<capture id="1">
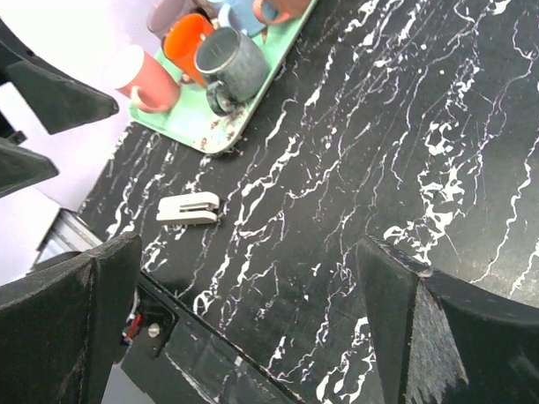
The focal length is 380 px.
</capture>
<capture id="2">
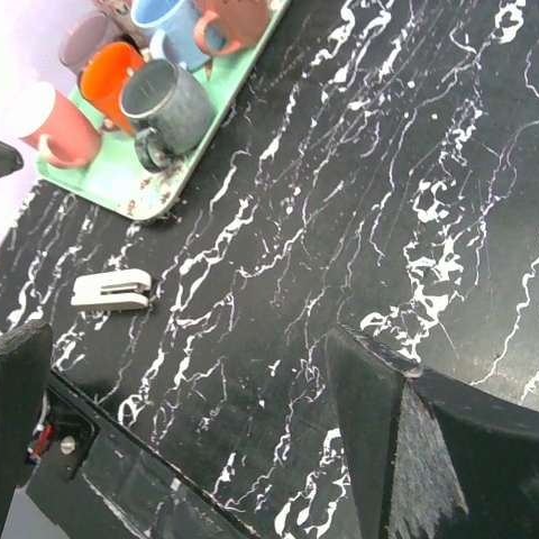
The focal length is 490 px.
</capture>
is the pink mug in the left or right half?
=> left
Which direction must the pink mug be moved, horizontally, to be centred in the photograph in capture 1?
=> right
